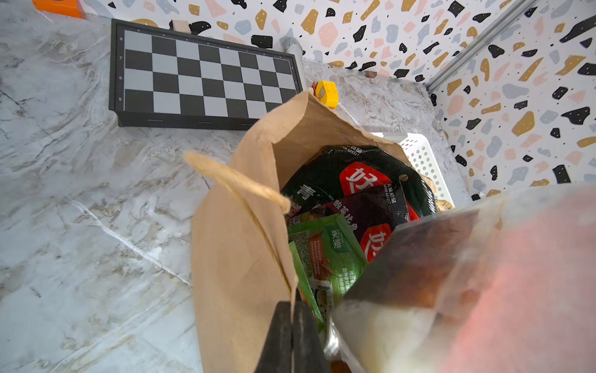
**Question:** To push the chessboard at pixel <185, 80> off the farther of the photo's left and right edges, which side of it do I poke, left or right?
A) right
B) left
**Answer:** B)

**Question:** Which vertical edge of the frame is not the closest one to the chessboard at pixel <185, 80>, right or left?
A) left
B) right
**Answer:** B)

